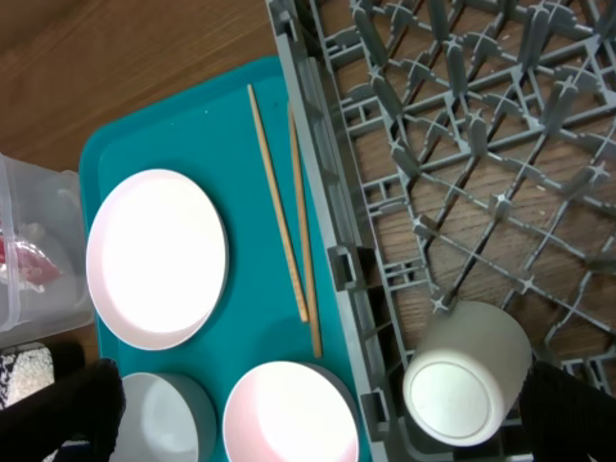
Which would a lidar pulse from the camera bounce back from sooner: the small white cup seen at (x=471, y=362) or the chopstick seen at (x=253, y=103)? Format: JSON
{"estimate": "the small white cup"}
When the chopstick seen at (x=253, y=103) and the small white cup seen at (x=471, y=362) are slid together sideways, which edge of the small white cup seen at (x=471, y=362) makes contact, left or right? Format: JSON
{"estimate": "left"}
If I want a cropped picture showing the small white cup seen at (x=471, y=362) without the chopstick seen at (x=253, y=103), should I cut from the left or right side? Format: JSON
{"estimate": "left"}
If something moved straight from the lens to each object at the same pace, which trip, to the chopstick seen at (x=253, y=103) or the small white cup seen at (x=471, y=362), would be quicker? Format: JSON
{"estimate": "the small white cup"}
